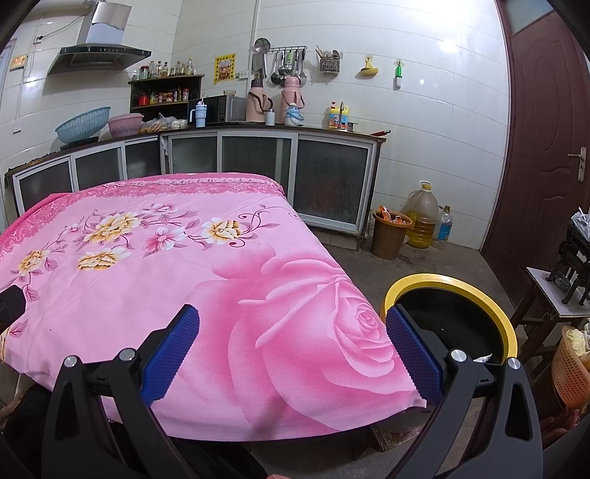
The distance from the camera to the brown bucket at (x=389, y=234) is 1381 millimetres.
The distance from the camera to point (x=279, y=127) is 1333 millimetres.
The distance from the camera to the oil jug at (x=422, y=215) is 1579 millimetres.
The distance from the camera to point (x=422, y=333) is 80 millimetres.
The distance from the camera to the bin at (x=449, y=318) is 399 millimetres.
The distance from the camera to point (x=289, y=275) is 305 millimetres.
